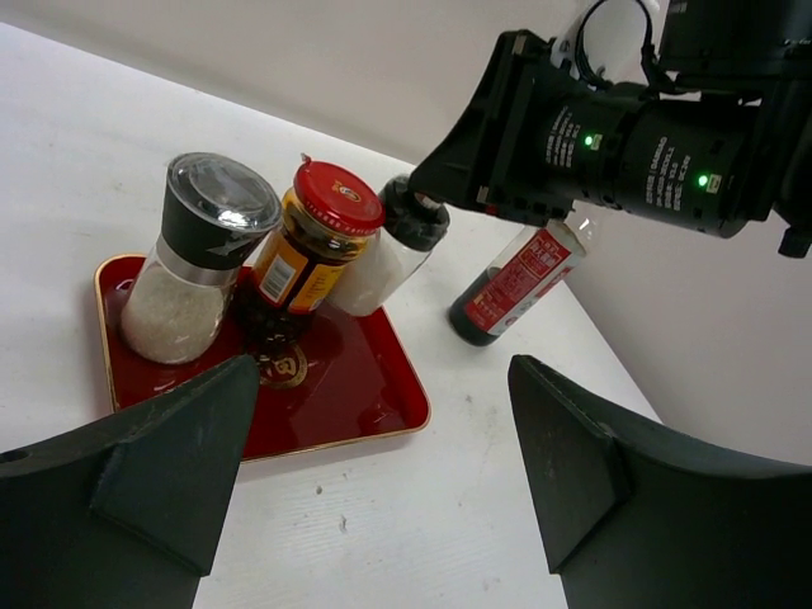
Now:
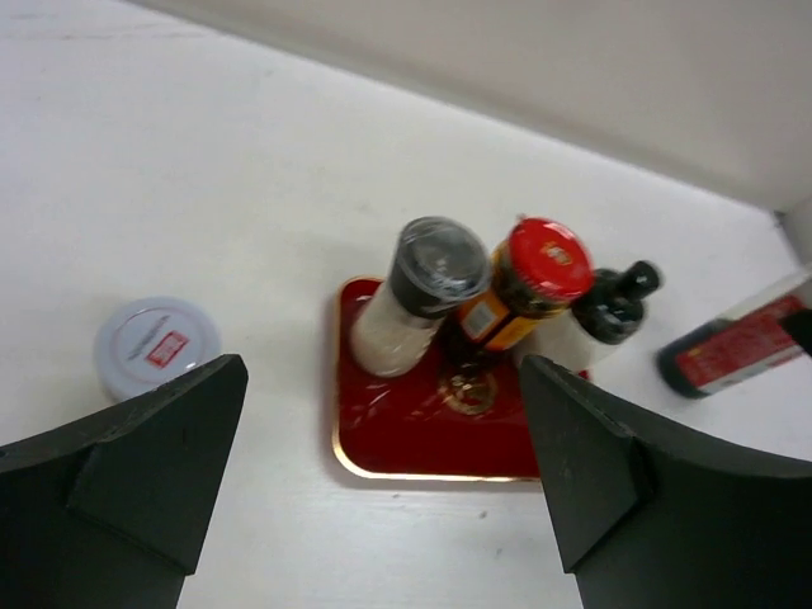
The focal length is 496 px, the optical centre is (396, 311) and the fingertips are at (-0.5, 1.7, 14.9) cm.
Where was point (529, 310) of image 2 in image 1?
[329, 255]
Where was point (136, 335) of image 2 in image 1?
out of view
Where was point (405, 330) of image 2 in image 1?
[192, 296]
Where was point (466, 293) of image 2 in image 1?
[260, 225]
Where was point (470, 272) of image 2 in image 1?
[260, 203]
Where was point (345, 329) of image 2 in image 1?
[113, 318]
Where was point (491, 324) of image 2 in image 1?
[291, 279]
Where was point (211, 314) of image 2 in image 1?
out of view
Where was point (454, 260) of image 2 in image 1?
[240, 192]
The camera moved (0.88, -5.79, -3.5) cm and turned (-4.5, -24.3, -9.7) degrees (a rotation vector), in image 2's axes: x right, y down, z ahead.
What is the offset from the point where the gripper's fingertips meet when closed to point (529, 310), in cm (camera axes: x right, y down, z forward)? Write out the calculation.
In image 1: (329, 255)
Lens distortion: small
Corrected for the turn = (329, 255) rotated by (4.5, 24.3, 9.7) degrees = (558, 219)
Disparity in y = 219 − 310 = -91 px
Pixels from centre = 219 − 311 = -92 px
Depth = (focal length × move down − pixels from centre × move ahead) / disparity = (496 × (-5.79) − (-92) × (-3.5)) / (-91) = (-2871.84 − 322) / (-91) = -3193.84 / (-91) = 35.1 cm
Right of the camera = (x − centre x) × depth / focal length = (529 − 396) × 35.1 / 496 = 9.4 cm
Down from the camera = (y − centre y) × depth / focal length = (310 − 311) × 35.1 / 496 = -0.1 cm
Offset = (right, down, depth) − fingertips = (9.4, -0.1, 35.1) − (-0.5, 1.7, 14.9) = (9.9, -1.8, 20.2) cm
Is that point where the fingertips would close? no
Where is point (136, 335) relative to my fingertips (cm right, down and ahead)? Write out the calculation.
In image 1: out of view, so can't triangulate
Depth ≈ 25.9 cm
Right of the camera = (x − centre x) × depth / focal length = (136 − 396) × 25.9 / 496 = -13.6 cm
Down from the camera = (y − centre y) × depth / focal length = (335 − 311) × 25.9 / 496 = 1.3 cm
Offset = (right, down, depth) − fingertips = (-13.6, 1.3, 25.9) − (-0.5, 1.7, 14.9) = (-13.1, -0.4, 11.0) cm
Is that point where the fingertips would close? no
